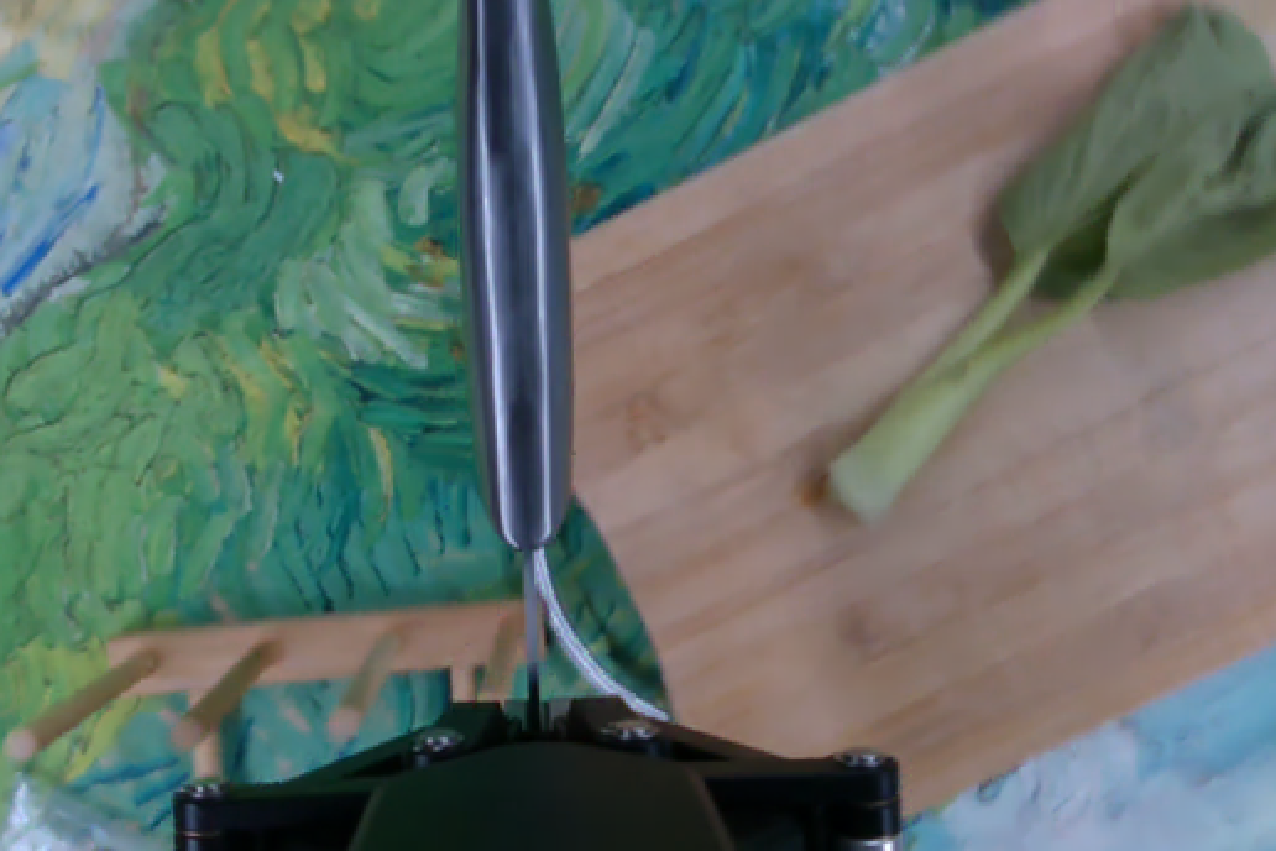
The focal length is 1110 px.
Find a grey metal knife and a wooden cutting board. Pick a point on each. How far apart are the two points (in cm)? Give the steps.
Grey metal knife: at (515, 280), depth: about 15.9 cm
Wooden cutting board: at (785, 406), depth: about 37.0 cm
Gap across the image: about 8.5 cm
Depth gap = 37.0 - 15.9 = 21.1 cm
Straight-line distance = sqrt(gap across the image^2 + depth gap^2) = sqrt(8.5^2 + 21.1^2) = 22.7 cm
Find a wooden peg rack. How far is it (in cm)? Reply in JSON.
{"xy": [241, 666], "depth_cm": 35.5}
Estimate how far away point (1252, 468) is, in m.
0.371
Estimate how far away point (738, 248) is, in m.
0.369
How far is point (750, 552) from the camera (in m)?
0.372
